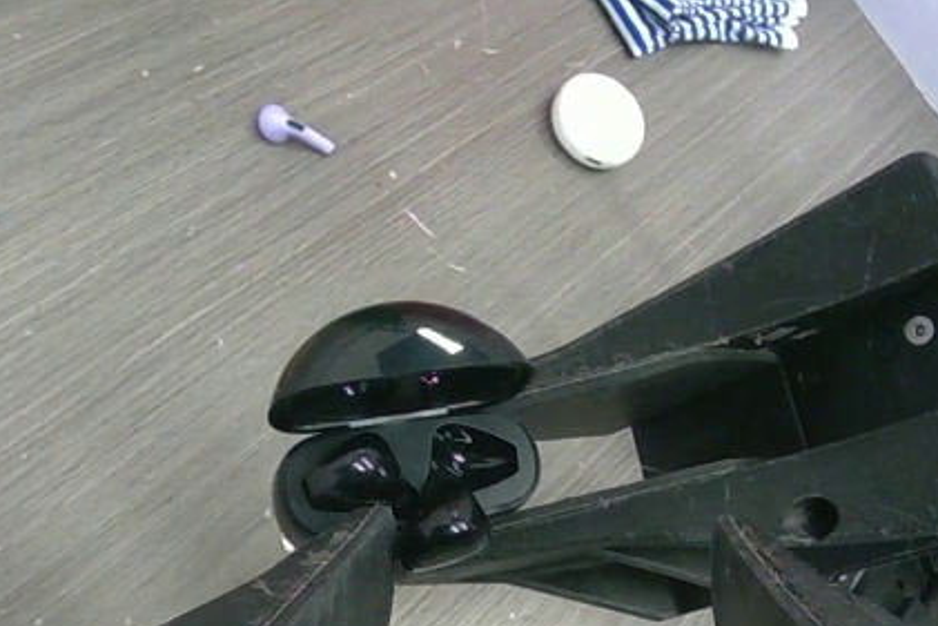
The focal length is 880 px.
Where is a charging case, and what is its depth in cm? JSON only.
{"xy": [395, 370], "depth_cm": 14.3}
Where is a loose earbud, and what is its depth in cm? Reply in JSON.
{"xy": [292, 132], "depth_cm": 36.9}
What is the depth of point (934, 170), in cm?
15.6
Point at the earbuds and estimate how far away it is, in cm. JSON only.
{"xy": [359, 477], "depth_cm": 14.8}
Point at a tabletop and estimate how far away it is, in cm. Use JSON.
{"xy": [74, 337], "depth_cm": 32.0}
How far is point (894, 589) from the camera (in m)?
0.448
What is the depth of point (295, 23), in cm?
39.4
